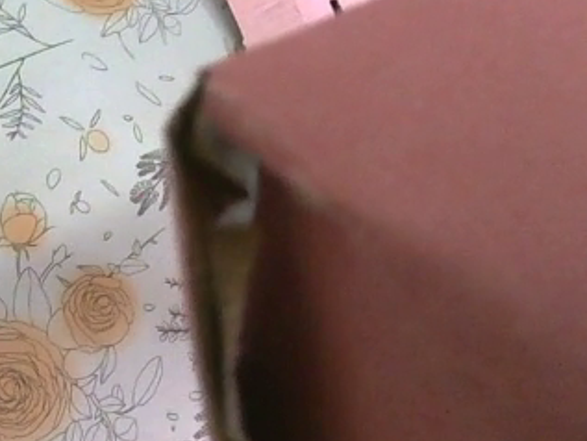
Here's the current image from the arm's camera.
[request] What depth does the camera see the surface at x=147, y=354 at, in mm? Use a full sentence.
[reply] The surface at x=147, y=354 has a depth from the camera of 254 millimetres.
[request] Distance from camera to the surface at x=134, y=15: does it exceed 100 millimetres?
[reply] yep
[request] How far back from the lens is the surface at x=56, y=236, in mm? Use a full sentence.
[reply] In this image, the depth of the surface at x=56, y=236 is roughly 247 millimetres.
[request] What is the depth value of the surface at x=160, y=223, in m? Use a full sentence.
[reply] The surface at x=160, y=223 lies at roughly 0.278 metres from the camera.
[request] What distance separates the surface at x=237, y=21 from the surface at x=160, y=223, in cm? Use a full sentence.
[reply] The actual distance between the surface at x=237, y=21 and the surface at x=160, y=223 is close to 10.9 centimetres.
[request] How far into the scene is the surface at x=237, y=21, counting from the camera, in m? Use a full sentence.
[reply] From the lens, the surface at x=237, y=21 is about 0.333 metres away.
